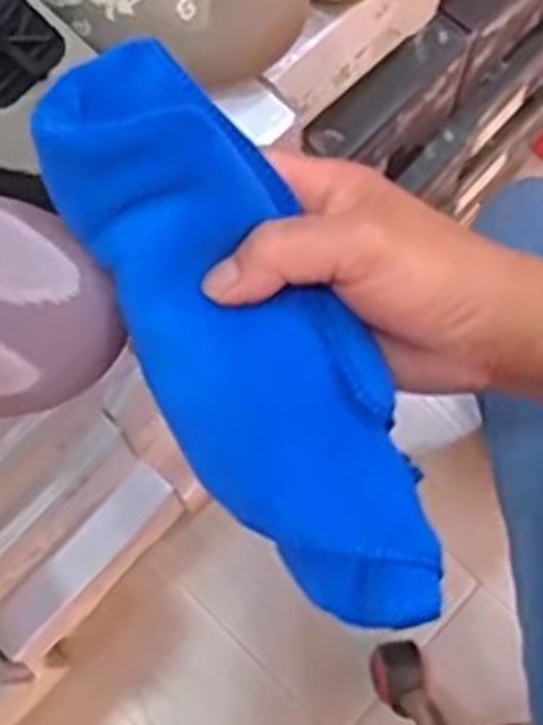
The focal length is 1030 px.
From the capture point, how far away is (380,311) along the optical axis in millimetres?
343

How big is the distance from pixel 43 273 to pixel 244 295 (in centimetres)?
7.1

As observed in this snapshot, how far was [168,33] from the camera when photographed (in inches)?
19.28

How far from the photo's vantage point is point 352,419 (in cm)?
35.3

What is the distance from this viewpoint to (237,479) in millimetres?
360

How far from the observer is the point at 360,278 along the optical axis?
33.6 cm

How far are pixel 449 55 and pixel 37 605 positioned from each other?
471mm

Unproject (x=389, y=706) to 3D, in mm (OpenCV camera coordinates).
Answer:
(104, 302, 935)

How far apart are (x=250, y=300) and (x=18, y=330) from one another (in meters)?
0.082

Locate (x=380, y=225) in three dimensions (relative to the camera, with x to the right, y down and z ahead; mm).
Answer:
(36, -45, 336)

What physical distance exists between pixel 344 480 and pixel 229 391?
0.163 feet

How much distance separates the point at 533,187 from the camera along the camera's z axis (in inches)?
25.48

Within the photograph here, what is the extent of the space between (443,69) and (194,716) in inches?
24.54

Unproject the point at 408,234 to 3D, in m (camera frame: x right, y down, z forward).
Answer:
(0.045, -0.043, 0.339)

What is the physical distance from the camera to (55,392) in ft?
1.229

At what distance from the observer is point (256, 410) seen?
1.157ft

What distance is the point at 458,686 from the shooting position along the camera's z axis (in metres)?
0.963

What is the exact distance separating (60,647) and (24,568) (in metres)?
0.299
